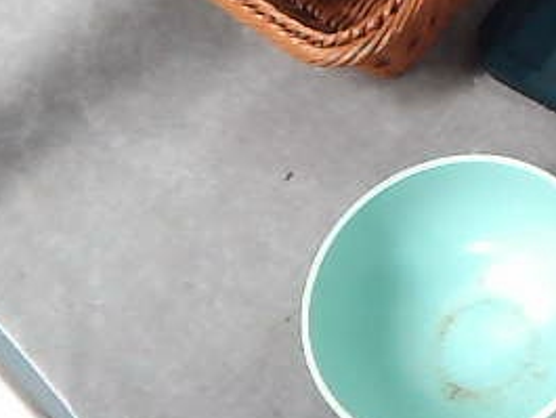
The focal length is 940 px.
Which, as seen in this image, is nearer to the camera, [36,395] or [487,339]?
[487,339]

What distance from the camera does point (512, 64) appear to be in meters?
0.44

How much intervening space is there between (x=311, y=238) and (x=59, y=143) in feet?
0.58

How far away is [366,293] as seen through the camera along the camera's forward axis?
1.286 feet

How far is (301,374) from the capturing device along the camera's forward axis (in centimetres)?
42.1

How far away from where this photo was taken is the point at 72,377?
0.47 meters

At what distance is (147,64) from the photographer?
1.816ft

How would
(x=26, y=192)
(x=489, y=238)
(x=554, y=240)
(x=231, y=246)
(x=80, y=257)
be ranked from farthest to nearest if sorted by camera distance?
(x=26, y=192)
(x=80, y=257)
(x=231, y=246)
(x=489, y=238)
(x=554, y=240)

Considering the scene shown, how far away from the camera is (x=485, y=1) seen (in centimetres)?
47.0

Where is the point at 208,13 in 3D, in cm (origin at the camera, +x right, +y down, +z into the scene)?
(-3.9, -11.1, 55.2)

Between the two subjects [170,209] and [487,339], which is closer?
[487,339]

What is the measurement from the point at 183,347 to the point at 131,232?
0.08 metres

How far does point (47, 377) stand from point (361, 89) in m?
0.21

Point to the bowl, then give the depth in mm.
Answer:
(460,305), 400 mm

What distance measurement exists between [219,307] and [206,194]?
65mm

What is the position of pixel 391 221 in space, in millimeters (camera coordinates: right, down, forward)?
(47, 5, 390)

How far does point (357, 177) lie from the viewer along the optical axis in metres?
0.46

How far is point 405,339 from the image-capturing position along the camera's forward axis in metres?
0.40
